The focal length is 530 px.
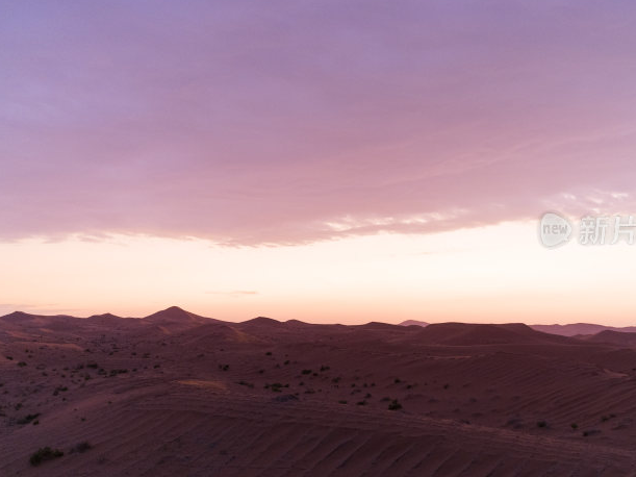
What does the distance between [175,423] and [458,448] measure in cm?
562

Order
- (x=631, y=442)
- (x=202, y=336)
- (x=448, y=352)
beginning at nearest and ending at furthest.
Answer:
(x=631, y=442) < (x=448, y=352) < (x=202, y=336)

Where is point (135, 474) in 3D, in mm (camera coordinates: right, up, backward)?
(-2996, -3907, -9080)

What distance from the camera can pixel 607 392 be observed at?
1635 cm

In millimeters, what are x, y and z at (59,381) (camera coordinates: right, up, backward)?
(-10932, -6099, -23511)

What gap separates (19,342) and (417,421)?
4284 centimetres

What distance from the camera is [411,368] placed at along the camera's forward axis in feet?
75.0

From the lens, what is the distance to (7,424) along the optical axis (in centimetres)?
1599

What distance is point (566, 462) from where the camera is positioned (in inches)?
327

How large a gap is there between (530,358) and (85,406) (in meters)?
16.5

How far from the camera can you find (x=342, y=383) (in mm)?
21061

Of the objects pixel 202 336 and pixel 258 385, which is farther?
pixel 202 336

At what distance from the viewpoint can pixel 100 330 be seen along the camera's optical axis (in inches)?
2611

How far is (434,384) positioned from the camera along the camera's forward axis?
792 inches

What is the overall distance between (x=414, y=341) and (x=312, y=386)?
997 inches

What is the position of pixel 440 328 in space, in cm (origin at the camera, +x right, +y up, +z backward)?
(1217, -893, -5179)

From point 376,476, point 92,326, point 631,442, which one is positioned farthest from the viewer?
point 92,326

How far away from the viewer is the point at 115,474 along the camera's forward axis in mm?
9161

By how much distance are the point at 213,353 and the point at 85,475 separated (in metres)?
23.9

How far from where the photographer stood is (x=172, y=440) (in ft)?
33.5

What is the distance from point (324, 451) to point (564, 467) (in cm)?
391

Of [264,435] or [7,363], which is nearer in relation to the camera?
[264,435]

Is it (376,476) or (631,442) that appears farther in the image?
(631,442)
